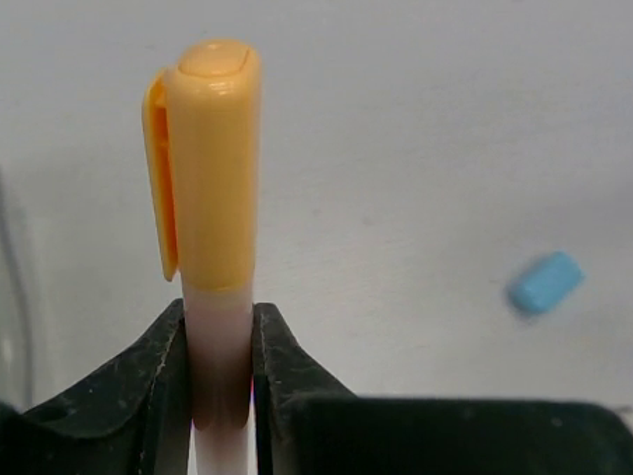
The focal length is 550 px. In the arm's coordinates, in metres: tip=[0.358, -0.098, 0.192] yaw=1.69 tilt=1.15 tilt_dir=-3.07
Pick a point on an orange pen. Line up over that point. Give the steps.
Orange pen: at (212, 192)
Spot straight below the gripper: (225, 313)
Gap right in the picture ≈ -0.007 m
Gap up in the picture ≈ 0.011 m
Picture right, in the arm's axes = (cos(yaw), sin(yaw)) = (cos(1.69), sin(1.69)) = (-0.119, 0.993)
Picture up, in the arm's axes = (-sin(yaw), cos(yaw)) = (-0.993, -0.119)
Move = gap right × picture right + gap up × picture up = -0.007 × (-0.119, 0.993) + 0.011 × (-0.993, -0.119) = (-0.010, -0.008) m
Goal = tip + move = (0.358, -0.098) + (-0.010, -0.008) = (0.348, -0.106) m
Length of the move = √((-0.010)² + (-0.008)²) = 0.013 m
Lined up before moving (within 0.02 m)? 0.013 < 0.02, so yes
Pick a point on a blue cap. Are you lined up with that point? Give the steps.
Blue cap: at (544, 282)
Spot straight below the gripper: (225, 313)
Gap right in the picture ≈ 0.203 m
Gap up in the picture ≈ 0.046 m
Picture right, in the arm's axes = (cos(yaw), sin(yaw)) = (cos(1.69), sin(1.69)) = (-0.119, 0.993)
Picture up, in the arm's axes = (-sin(yaw), cos(yaw)) = (-0.993, -0.119)
Move = gap right × picture right + gap up × picture up = 0.203 × (-0.119, 0.993) + 0.046 × (-0.993, -0.119) = (-0.070, 0.196) m
Goal = tip + move = (0.358, -0.098) + (-0.070, 0.196) = (0.288, 0.098) m
Length of the move = √((-0.070)² + 0.196²) = 0.208 m
Lined up (within 0.02 m)? 0.208 ≥ 0.02, so no
